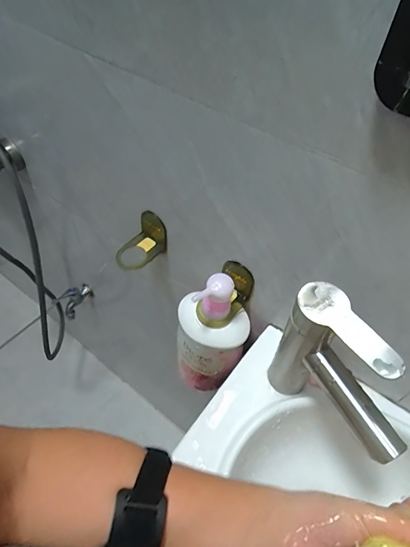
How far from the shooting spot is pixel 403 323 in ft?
1.11

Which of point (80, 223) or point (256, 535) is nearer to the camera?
point (256, 535)

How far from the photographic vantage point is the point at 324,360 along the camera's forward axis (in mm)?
332

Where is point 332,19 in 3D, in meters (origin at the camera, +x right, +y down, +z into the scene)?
(0.079, -0.158, 0.224)

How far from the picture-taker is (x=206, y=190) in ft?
1.31

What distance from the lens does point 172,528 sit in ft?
0.83

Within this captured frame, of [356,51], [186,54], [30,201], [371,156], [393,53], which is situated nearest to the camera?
[393,53]

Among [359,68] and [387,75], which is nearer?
[387,75]

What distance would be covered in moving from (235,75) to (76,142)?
38.5cm

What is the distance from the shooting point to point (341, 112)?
25.5cm

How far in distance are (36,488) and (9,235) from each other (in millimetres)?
707

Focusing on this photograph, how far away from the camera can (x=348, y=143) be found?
0.26 m

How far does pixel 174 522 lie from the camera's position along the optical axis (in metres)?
0.25

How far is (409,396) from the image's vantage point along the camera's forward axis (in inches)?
15.59

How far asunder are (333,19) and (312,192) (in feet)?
0.40

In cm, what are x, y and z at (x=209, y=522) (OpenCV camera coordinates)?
(0.3, 18.0, 26.1)

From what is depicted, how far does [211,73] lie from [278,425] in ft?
1.20

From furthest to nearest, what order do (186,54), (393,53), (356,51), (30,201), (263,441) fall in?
1. (30,201)
2. (263,441)
3. (186,54)
4. (356,51)
5. (393,53)

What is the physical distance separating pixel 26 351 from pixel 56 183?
39.11 inches

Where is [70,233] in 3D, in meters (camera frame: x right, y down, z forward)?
(-0.301, -0.089, 0.807)

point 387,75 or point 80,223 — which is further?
point 80,223

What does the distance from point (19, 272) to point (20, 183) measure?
95.5cm

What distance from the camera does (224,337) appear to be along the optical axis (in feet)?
1.48
